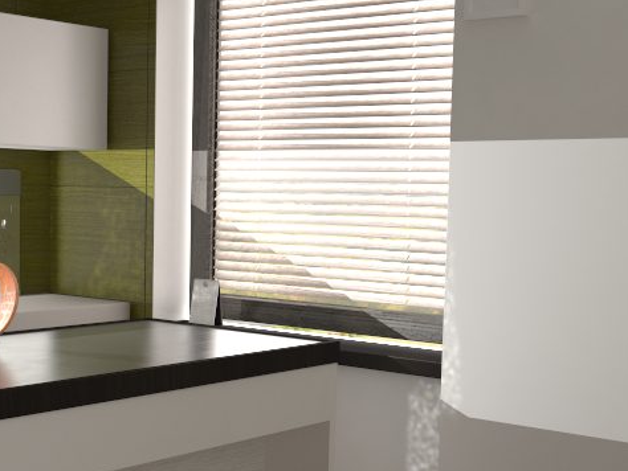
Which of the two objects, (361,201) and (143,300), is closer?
(361,201)

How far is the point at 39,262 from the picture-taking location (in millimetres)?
4427

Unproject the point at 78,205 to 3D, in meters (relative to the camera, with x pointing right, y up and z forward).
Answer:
(-0.88, 0.11, 4.36)

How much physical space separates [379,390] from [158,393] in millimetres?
1299

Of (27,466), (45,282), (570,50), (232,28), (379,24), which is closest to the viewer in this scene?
(27,466)

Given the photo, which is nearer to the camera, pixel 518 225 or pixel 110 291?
pixel 518 225

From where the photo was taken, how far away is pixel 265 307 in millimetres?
4032

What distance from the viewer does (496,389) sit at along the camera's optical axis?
3.21 m

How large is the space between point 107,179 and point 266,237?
2.14 ft

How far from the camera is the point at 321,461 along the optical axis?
2891 mm

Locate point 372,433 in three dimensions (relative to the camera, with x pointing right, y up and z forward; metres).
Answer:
(0.18, -0.61, 3.59)

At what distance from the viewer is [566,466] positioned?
122 inches

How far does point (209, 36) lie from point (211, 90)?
0.62 feet

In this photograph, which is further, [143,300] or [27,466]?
[143,300]

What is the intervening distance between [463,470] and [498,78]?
108 centimetres

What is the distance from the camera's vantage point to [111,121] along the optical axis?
13.9 feet

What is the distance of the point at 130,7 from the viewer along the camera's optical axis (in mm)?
4178

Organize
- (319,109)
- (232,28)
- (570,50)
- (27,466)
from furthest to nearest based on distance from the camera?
(319,109)
(232,28)
(570,50)
(27,466)

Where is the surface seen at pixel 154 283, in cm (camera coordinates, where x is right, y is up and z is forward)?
(-57, -17, 415)

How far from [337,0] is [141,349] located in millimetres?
10468

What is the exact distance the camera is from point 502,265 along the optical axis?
3191 mm

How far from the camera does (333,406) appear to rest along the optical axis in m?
2.88

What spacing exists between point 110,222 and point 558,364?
1844 millimetres
